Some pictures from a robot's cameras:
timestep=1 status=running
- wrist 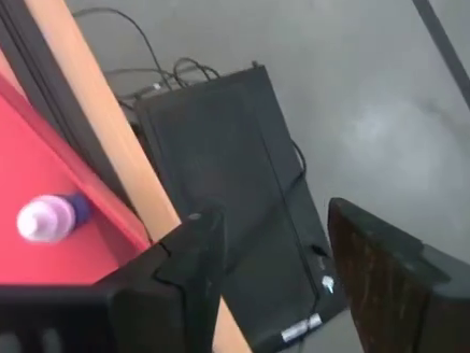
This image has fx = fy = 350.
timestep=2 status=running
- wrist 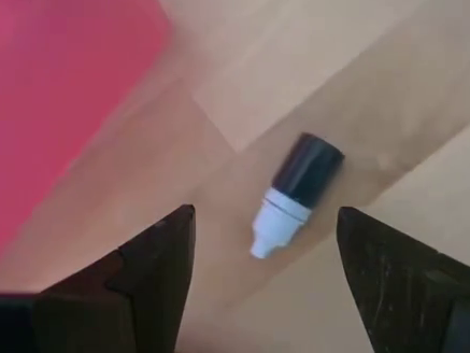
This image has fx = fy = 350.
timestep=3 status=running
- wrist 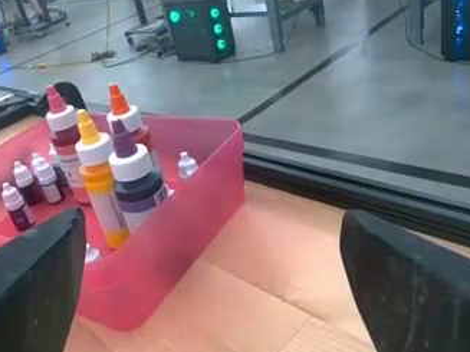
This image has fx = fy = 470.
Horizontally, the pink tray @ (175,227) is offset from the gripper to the left.
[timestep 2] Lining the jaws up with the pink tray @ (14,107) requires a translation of 133 mm left and 16 mm up.
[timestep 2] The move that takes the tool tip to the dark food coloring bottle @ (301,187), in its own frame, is 13 mm right, 1 mm up and 21 mm forward.
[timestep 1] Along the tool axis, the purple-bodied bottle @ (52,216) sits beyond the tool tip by 48 mm.
